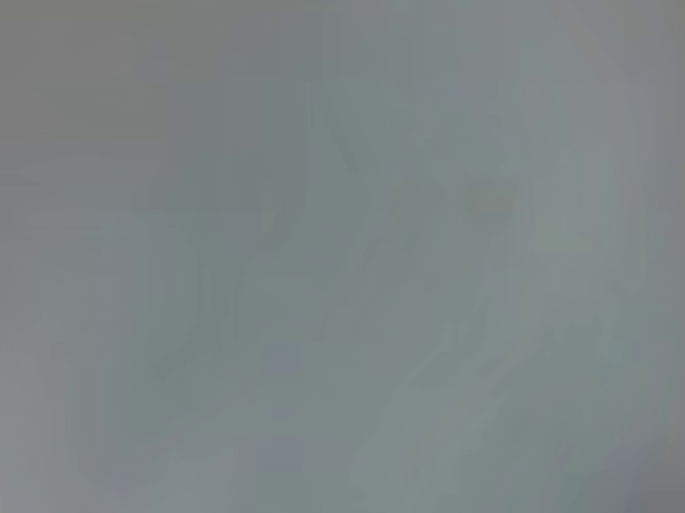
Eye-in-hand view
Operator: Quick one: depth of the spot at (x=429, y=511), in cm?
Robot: 19.8 centimetres
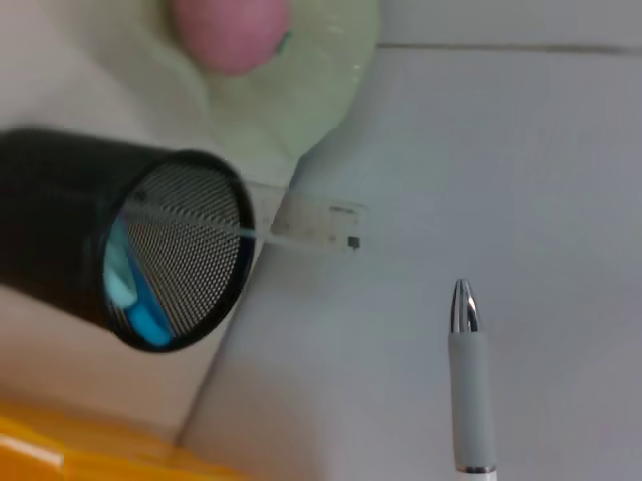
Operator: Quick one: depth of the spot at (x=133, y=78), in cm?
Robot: 33.0 centimetres
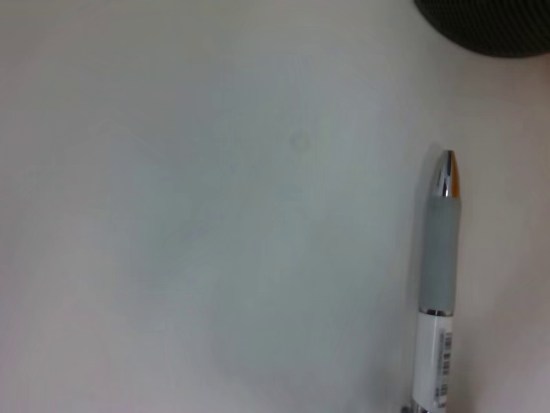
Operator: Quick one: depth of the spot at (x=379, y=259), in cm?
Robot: 18.8 centimetres
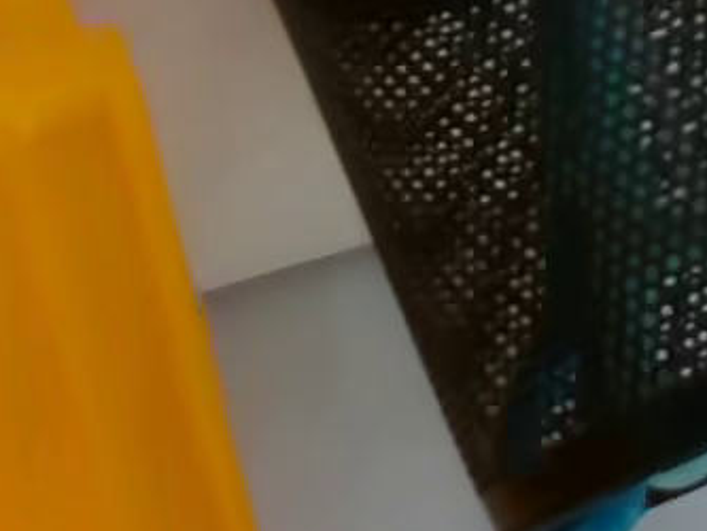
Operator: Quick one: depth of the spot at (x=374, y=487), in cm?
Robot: 34.6 centimetres
